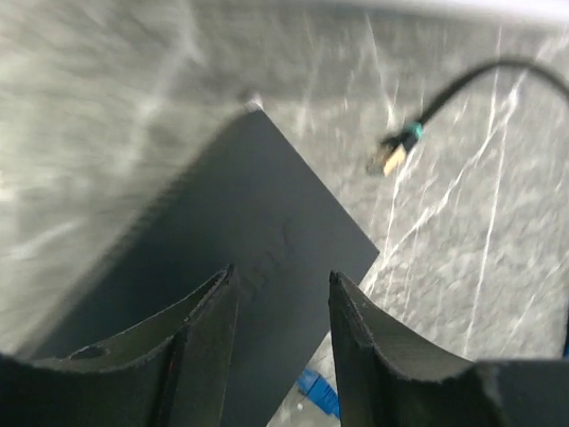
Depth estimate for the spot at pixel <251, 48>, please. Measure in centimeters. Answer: 20.5
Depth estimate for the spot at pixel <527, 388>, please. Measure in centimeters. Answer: 3.1
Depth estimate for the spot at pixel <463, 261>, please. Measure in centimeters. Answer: 29.4
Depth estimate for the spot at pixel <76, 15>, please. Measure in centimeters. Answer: 16.6
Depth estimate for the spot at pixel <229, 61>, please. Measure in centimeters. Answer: 19.9
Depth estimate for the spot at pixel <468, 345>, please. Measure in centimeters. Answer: 30.0
